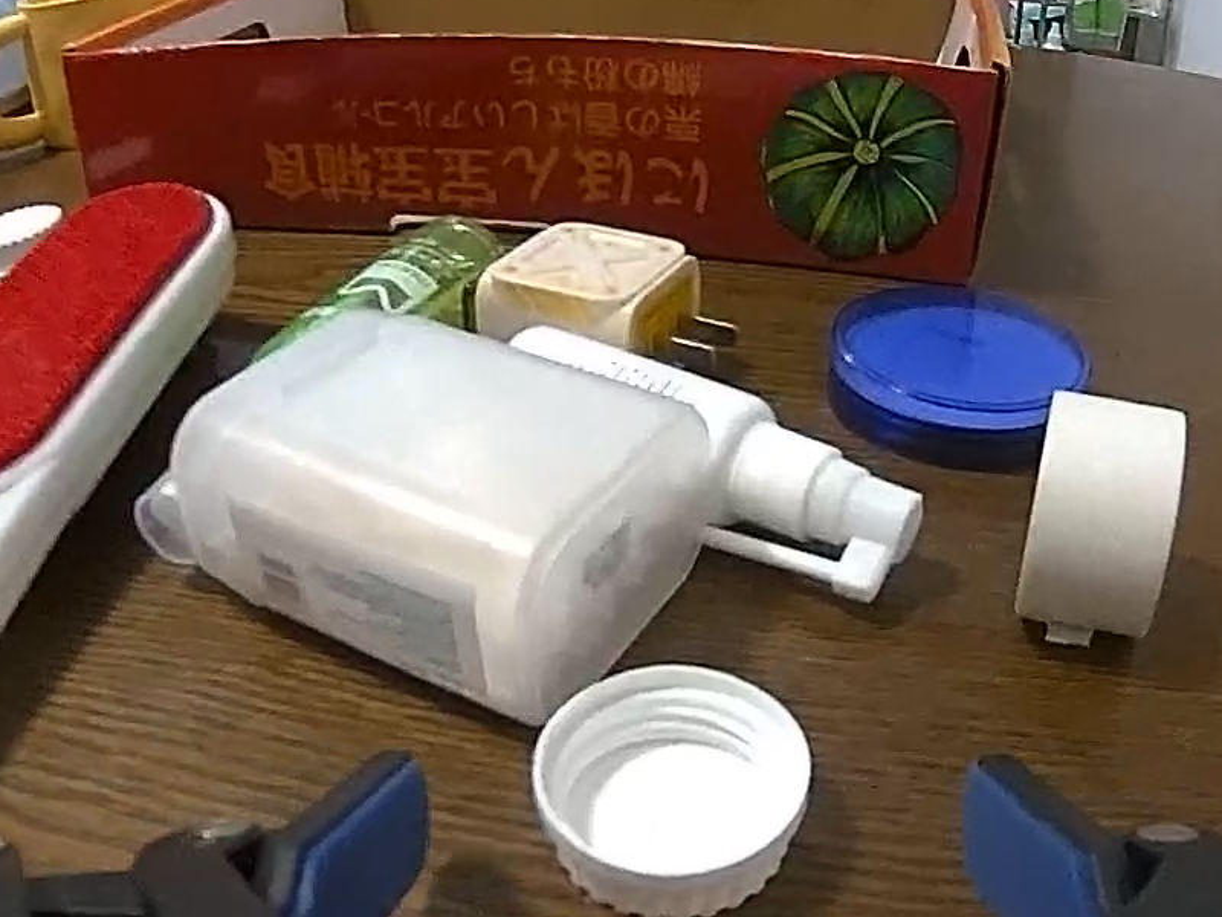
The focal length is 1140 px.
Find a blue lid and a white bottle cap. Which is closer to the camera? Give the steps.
Blue lid: pixel (938, 372), depth ≈ 26.8 cm
White bottle cap: pixel (675, 778), depth ≈ 16.8 cm
Comparison: 16.8 < 26.8
Answer: white bottle cap
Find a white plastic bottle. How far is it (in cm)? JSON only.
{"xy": [785, 482], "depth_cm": 21.9}
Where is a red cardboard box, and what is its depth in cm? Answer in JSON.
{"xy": [776, 109], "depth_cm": 31.8}
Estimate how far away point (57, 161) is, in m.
0.46
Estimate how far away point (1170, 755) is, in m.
0.19
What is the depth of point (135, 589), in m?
0.22
